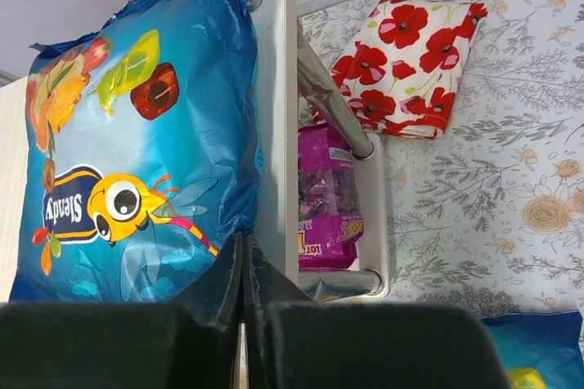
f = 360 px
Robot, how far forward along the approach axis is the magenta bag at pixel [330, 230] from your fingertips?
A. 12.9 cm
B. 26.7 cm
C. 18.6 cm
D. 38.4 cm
A. 12.9 cm
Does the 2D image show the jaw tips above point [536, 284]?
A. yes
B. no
A. yes
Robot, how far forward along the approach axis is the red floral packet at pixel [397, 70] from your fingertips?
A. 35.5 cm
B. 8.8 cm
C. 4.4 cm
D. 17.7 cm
A. 35.5 cm
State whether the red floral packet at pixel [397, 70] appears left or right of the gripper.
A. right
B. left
A. right
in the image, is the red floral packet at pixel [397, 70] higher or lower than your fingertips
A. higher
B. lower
A. higher
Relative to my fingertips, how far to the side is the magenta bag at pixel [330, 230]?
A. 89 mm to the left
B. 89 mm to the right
B. 89 mm to the right
